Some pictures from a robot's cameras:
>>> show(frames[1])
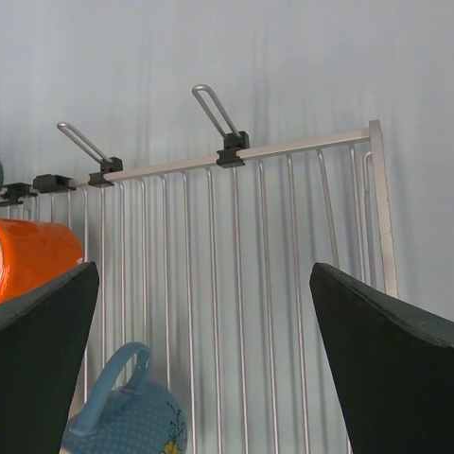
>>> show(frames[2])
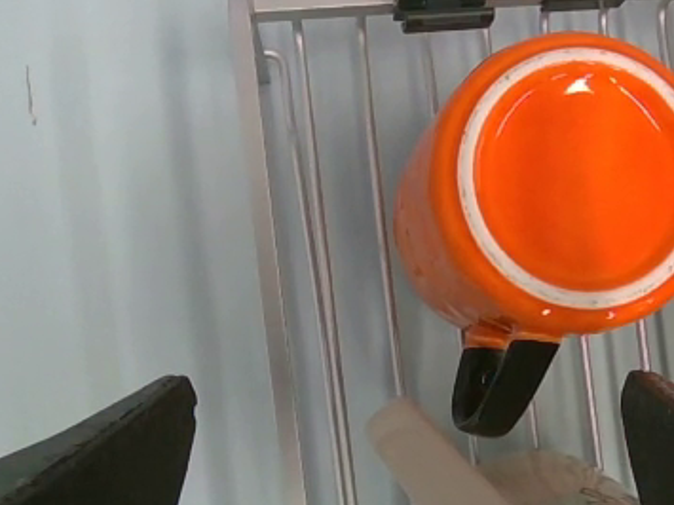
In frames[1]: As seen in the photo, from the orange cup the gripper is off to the right.
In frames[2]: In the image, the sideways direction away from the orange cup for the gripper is left.
